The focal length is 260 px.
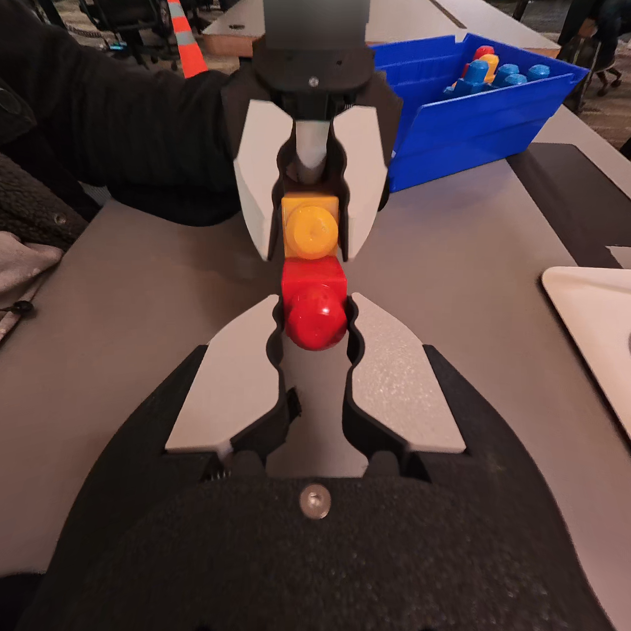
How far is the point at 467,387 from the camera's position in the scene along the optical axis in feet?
0.254

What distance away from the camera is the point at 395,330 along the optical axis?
3.98 inches

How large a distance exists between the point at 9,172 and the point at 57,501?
0.261 metres

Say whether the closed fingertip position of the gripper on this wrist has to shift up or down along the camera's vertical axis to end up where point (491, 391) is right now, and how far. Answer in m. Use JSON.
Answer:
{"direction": "down", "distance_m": 0.069}

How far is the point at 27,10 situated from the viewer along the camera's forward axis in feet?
0.795

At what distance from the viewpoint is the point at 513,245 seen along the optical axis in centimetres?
30.5

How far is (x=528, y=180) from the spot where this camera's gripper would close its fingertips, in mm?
431

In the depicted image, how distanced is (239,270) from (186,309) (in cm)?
6.5

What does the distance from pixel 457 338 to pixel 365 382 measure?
0.633ft

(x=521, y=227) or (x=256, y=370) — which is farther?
(x=521, y=227)

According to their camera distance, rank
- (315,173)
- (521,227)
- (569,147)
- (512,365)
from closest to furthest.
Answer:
1. (315,173)
2. (512,365)
3. (521,227)
4. (569,147)

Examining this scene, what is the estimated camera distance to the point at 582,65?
2159 mm

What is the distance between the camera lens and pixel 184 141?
0.889 feet

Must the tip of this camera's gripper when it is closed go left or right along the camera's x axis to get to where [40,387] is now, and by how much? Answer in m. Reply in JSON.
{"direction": "left", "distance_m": 0.212}

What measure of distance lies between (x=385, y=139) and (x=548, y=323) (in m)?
0.229

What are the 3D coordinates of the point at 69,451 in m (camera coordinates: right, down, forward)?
(-0.168, 0.093, 0.181)

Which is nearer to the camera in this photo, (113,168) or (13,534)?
(13,534)

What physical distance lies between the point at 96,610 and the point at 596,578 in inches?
9.78

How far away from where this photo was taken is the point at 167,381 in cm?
7.9

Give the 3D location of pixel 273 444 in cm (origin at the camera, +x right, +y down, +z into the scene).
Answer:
(-1.2, 3.7, 7.5)

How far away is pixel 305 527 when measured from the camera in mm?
46

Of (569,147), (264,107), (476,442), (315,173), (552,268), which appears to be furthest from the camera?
(569,147)

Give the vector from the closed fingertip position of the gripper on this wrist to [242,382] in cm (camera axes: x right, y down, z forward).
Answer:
(-2.2, 2.9, -6.5)

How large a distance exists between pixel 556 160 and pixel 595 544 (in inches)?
19.90

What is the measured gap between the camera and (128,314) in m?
0.244

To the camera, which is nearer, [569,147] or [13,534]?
[13,534]

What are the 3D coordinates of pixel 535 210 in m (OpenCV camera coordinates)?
(0.284, -0.135, 0.342)
